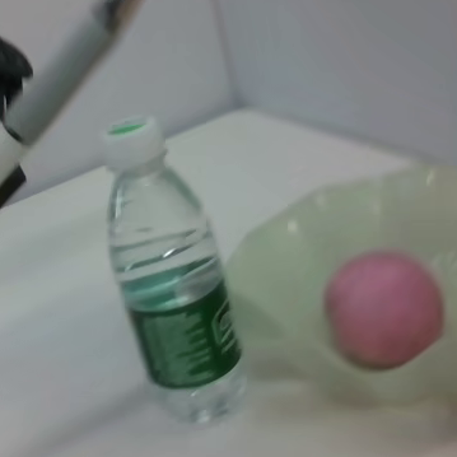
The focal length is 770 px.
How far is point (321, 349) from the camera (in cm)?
38.7
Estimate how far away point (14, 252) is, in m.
0.746
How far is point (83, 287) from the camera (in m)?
0.645
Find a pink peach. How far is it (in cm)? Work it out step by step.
Position in the image: (382, 311)
Opposite edges: (330, 324), (440, 294)
Span in pixels = sqrt((440 - 330)^2 + (324 - 294)^2) = 114 px
Actual span: about 6.2 cm
Depth = focal length * actual span / span in pixels = 770 * 6.2 / 114 = 41.9 cm
